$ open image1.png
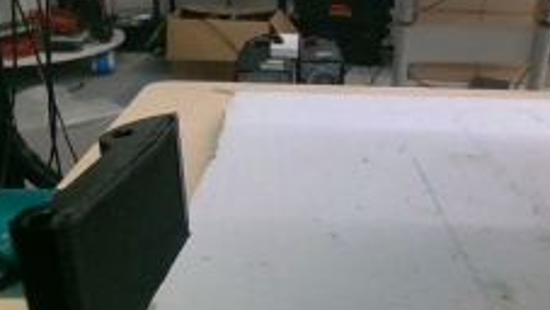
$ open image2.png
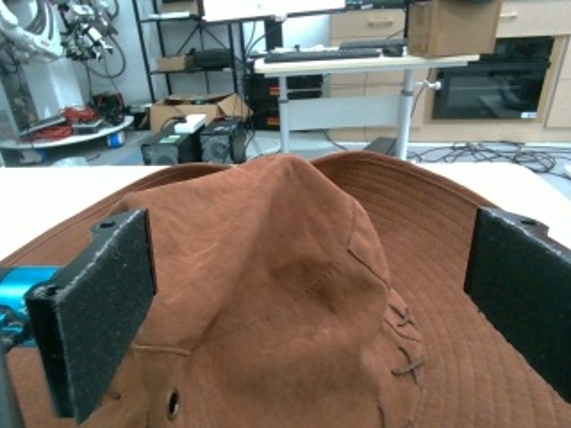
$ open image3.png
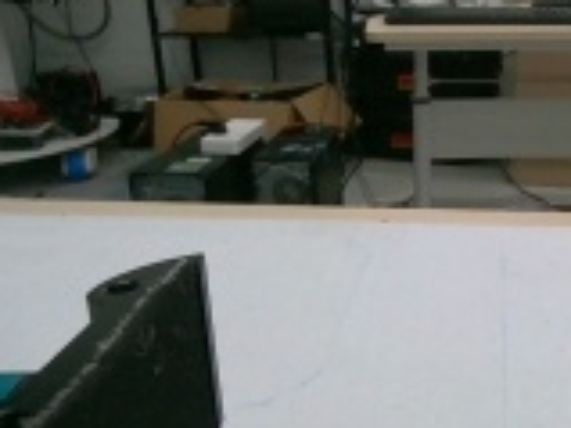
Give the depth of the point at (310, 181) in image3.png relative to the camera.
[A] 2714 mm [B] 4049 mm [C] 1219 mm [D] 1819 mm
D
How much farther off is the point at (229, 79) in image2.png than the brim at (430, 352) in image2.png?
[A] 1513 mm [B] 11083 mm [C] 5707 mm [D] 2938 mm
D
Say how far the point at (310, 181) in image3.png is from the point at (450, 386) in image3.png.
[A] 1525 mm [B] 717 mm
A
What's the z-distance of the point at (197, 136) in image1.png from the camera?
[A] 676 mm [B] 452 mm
B
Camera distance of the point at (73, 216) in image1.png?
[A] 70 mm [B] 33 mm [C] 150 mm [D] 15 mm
A
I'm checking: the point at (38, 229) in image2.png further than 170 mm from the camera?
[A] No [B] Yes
B
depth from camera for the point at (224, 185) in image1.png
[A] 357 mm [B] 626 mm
A
